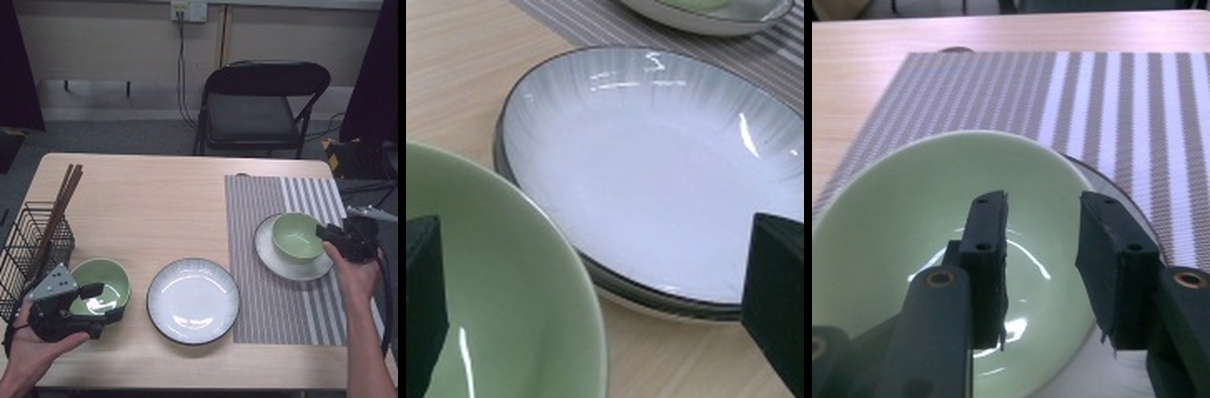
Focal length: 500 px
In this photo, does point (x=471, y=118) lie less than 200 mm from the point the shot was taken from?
no
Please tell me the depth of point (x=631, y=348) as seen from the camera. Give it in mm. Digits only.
218
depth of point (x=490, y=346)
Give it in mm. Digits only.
158
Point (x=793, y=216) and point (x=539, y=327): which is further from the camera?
point (x=793, y=216)
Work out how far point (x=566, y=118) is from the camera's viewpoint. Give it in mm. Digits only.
282
